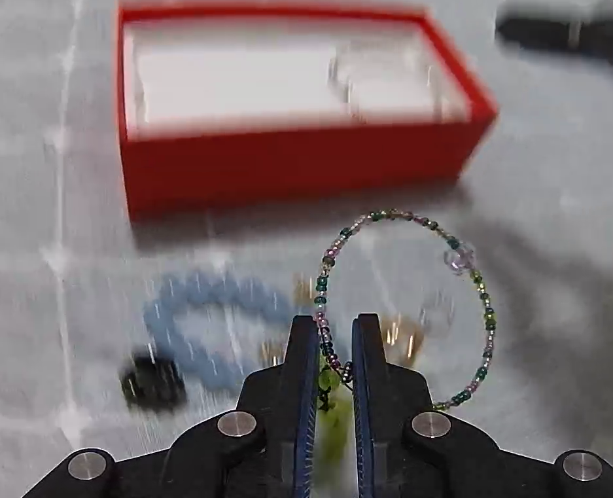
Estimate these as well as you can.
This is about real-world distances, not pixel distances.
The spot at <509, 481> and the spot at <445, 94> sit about 220 millimetres from each other.
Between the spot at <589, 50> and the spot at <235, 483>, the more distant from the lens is the spot at <589, 50>.
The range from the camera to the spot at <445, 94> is 243 millimetres.
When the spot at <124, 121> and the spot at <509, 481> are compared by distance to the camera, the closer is the spot at <509, 481>.
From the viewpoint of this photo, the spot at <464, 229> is 246 millimetres away.
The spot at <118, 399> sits 167 millimetres from the camera.
